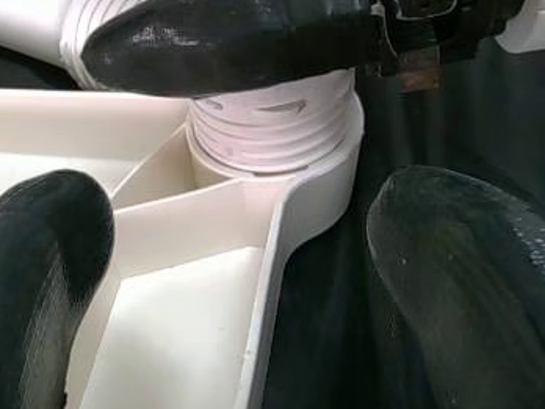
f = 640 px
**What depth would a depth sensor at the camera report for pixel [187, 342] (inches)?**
7.1

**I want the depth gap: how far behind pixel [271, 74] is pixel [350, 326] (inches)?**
2.3

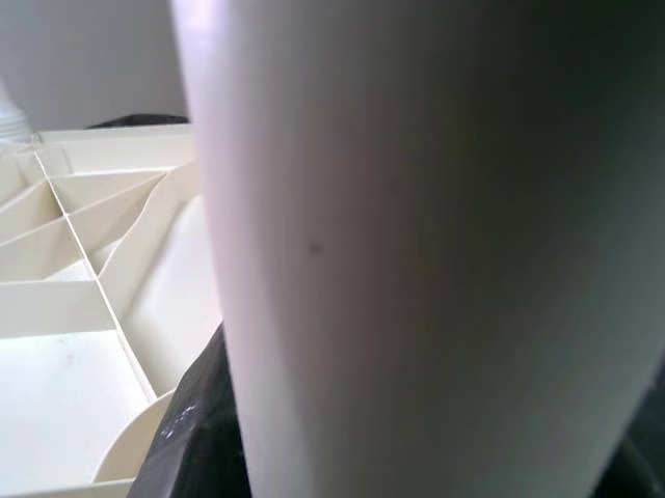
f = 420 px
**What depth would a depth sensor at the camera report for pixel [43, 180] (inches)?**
14.7

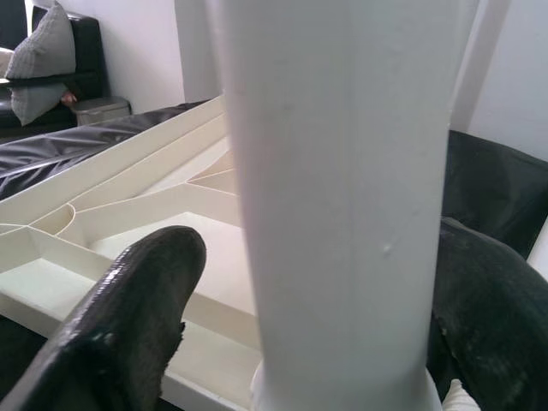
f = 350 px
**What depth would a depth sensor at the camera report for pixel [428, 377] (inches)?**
3.1

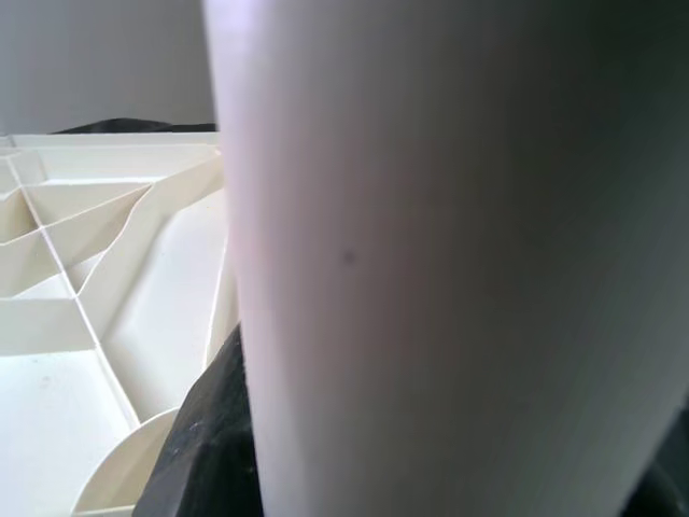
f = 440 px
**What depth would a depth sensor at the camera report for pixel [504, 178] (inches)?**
1.7

